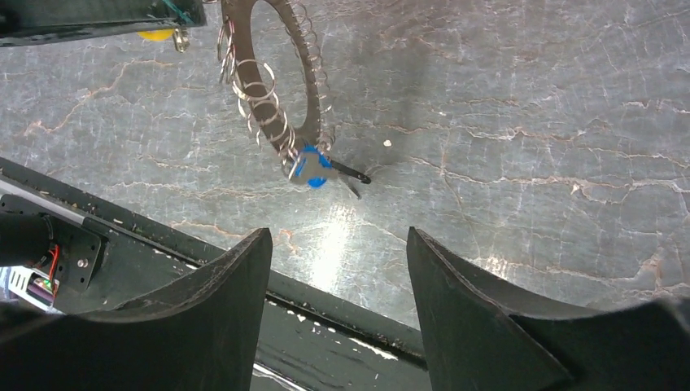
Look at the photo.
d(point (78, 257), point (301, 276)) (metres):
0.29
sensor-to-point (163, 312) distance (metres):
0.07
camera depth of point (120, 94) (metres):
0.44
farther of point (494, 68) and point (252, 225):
point (252, 225)
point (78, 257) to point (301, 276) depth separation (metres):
0.08
